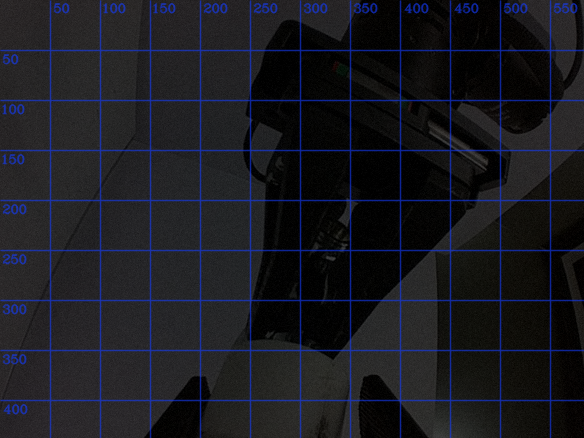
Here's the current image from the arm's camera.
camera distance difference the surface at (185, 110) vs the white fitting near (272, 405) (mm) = 647
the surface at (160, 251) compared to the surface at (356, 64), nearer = surface at (356, 64)
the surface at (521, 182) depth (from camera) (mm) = 702
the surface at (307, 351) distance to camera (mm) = 85
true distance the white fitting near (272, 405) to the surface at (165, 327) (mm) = 619
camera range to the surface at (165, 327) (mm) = 615
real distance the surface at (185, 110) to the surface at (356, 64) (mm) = 697
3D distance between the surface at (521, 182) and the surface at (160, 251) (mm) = 860
